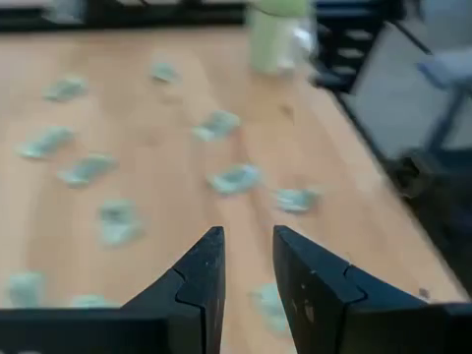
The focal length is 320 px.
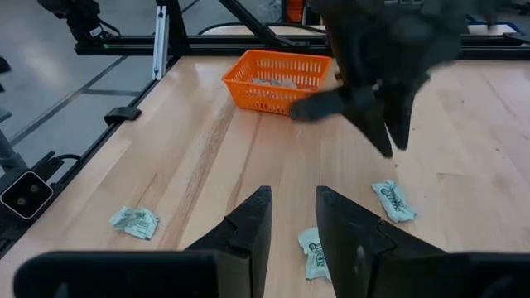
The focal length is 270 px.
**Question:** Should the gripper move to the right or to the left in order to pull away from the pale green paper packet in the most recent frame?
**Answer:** right

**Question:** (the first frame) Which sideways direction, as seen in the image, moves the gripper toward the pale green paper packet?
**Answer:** left

